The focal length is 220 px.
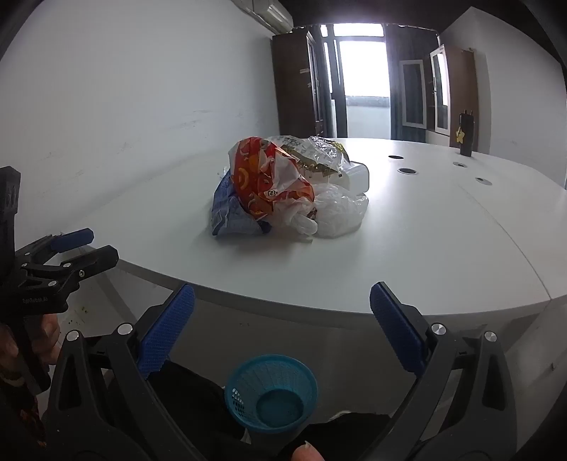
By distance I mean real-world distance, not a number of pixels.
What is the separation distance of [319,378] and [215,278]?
76.4cm

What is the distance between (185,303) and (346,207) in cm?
23.8

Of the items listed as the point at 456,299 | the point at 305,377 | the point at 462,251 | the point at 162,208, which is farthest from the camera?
the point at 305,377

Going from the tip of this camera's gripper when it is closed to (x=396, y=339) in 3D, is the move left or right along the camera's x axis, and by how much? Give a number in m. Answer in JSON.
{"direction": "right", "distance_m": 0.050}

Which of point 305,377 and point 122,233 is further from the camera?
point 305,377

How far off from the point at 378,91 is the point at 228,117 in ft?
8.78

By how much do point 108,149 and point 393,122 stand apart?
344.1 cm

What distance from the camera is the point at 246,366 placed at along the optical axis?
0.57m

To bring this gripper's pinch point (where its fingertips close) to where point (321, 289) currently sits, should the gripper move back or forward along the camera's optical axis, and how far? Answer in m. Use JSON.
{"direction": "forward", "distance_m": 0.081}

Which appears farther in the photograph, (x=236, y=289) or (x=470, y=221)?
(x=470, y=221)

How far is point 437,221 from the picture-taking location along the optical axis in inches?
11.55

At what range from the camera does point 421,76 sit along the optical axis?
2047mm

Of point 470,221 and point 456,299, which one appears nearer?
point 456,299

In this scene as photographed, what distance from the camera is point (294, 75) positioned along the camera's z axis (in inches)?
83.17

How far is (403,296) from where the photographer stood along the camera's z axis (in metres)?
0.18

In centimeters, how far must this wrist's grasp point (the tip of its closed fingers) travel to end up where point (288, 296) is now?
8.4

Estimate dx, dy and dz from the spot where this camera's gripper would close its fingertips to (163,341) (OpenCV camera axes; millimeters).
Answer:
(-53, 14, -55)

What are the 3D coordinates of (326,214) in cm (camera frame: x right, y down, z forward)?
(5.9, -1.5, 28.8)

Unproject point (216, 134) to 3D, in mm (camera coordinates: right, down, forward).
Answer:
(-470, -638, 1399)

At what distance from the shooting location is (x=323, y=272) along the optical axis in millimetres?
232

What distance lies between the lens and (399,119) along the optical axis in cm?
267.6

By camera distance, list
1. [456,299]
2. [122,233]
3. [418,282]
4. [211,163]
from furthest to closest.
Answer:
[211,163] > [122,233] > [418,282] > [456,299]

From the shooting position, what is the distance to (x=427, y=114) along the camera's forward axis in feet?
7.34

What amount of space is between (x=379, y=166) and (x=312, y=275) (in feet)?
1.65

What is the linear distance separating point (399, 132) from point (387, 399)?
333.9 cm

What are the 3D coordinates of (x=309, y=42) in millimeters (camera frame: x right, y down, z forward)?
(323, -2192, 1922)

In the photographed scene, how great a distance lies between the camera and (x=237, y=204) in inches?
10.94
